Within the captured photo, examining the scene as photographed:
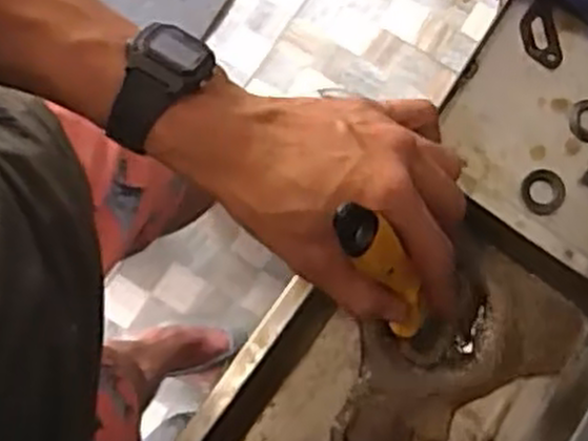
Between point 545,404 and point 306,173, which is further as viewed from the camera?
point 545,404

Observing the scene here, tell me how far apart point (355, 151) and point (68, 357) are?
0.24 m

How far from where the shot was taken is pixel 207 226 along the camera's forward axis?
4.706 ft

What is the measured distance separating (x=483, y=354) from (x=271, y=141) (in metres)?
0.20

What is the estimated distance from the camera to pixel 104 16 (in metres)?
0.39

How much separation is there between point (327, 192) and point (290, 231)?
27 mm

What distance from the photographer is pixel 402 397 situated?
50.6cm

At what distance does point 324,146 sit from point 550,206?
18.8cm

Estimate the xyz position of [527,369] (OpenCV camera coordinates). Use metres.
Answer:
(0.142, 0.090, 0.498)

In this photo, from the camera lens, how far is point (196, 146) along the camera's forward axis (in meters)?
0.39

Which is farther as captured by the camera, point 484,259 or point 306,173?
point 484,259

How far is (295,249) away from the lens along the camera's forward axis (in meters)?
0.40

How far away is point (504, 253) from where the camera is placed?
501 mm

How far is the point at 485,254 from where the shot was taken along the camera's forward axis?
1.656 feet

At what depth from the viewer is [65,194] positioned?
1.872ft

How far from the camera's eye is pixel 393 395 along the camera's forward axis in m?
0.51

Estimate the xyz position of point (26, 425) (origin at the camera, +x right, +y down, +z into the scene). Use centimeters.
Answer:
(-14.3, 11.0, 48.8)

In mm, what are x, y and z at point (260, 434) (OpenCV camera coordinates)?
(-18, 124, 507)

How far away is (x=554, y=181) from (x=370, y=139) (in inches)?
6.63

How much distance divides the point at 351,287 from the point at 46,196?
0.757 ft
